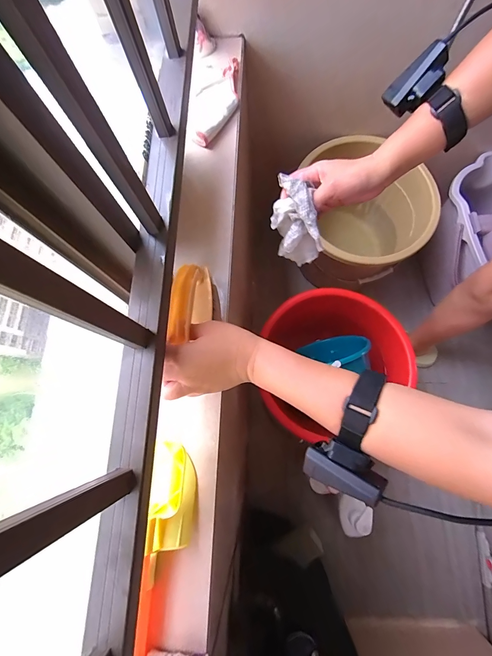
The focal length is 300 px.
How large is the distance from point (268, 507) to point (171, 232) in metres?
0.726

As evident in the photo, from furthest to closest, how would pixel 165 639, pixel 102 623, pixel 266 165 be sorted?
pixel 266 165, pixel 165 639, pixel 102 623

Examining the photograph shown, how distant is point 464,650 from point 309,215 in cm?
113.0

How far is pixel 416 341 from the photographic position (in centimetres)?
84.6

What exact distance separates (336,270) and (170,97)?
2.098ft

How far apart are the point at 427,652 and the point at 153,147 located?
1233mm

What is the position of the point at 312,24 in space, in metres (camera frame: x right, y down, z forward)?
(0.135, -0.614, 0.594)

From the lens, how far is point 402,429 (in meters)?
0.241

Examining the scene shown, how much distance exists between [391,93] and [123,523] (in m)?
0.531

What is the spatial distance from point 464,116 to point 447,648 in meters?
1.168

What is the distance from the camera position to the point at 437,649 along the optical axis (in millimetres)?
771

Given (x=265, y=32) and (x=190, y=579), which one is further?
(x=265, y=32)

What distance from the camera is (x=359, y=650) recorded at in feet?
2.462

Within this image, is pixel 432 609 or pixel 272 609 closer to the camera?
pixel 272 609

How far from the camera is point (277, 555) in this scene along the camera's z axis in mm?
723

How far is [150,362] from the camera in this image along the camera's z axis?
0.998 feet

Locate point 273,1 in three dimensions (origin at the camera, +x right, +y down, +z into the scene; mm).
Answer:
(53, -631, 570)

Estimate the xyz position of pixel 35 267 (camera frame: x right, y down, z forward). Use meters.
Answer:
(-0.108, -0.032, 0.158)

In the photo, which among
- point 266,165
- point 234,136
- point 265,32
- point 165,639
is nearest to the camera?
point 165,639

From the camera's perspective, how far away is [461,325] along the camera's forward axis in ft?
2.276

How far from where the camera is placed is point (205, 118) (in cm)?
50.3

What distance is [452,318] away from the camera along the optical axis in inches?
27.42

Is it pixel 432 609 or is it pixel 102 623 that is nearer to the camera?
pixel 102 623
